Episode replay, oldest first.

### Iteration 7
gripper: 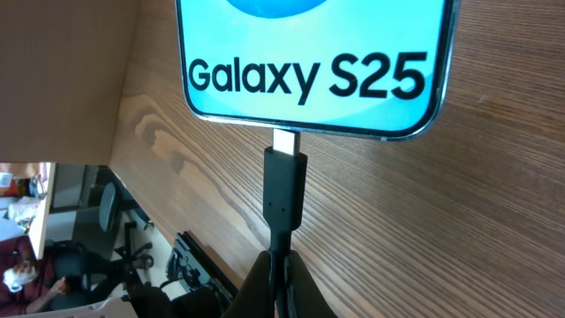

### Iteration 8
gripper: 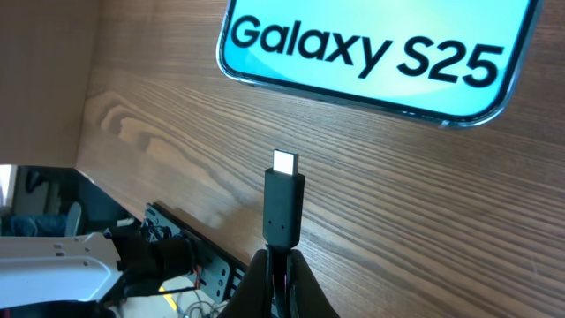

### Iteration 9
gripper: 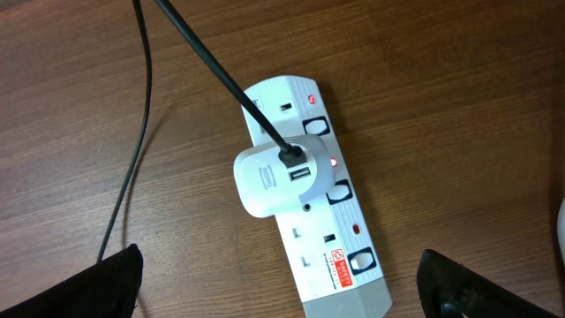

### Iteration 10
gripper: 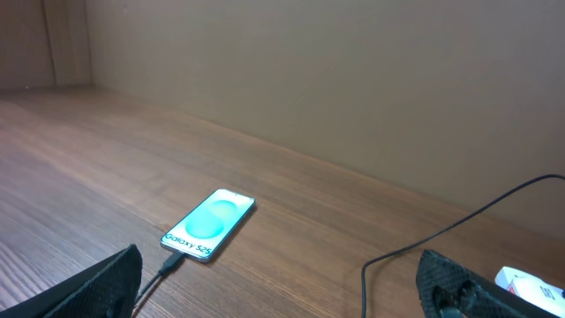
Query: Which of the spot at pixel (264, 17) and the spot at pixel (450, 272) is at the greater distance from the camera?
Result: The spot at pixel (264, 17) is more distant.
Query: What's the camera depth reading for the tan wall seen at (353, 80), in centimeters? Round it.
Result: Close to 57 cm.
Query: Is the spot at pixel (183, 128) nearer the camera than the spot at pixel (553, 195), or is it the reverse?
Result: The spot at pixel (553, 195) is in front.
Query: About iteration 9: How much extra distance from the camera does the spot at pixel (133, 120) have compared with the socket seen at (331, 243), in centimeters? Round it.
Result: 6 cm, approximately.
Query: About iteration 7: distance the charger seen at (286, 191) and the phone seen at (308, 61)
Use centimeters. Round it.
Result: I get 4 cm.
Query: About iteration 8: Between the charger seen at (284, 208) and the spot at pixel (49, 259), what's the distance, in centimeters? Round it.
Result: roughly 32 cm
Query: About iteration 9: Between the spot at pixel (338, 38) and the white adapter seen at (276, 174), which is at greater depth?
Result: The spot at pixel (338, 38) is further.
